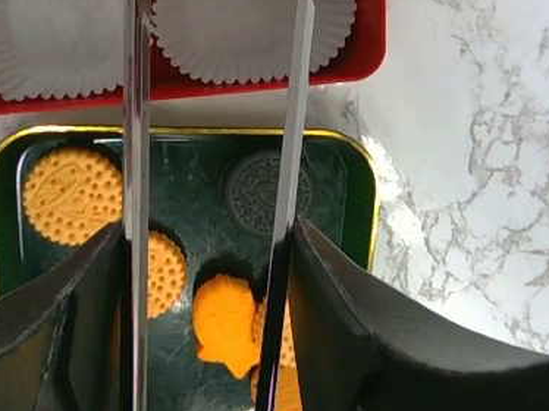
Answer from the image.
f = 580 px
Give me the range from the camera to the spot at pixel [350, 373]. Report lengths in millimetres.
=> Approx. 83 mm.
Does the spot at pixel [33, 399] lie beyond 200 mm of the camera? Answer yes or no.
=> No.
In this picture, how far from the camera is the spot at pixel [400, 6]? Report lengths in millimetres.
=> Approx. 269 mm.
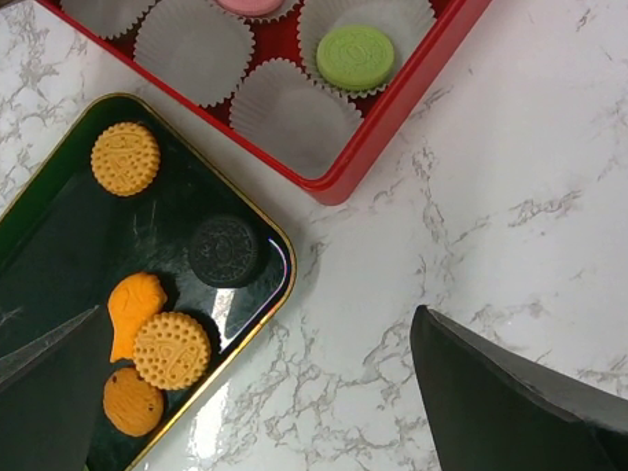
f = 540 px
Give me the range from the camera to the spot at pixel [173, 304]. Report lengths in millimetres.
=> Approx. 335 mm.
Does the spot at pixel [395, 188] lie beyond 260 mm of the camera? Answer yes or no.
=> Yes.
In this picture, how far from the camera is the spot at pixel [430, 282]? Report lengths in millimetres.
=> Approx. 313 mm.
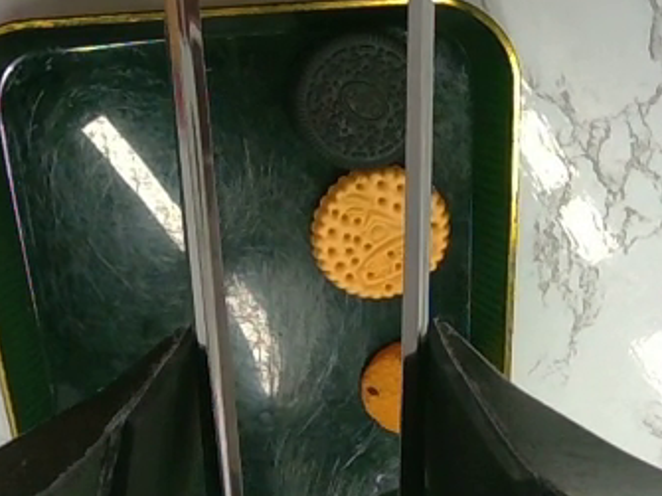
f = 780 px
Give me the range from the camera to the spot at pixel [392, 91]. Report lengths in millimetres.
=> Approx. 251 mm.
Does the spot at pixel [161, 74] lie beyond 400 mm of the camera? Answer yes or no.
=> No.
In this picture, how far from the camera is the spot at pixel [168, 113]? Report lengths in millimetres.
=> Approx. 261 mm.
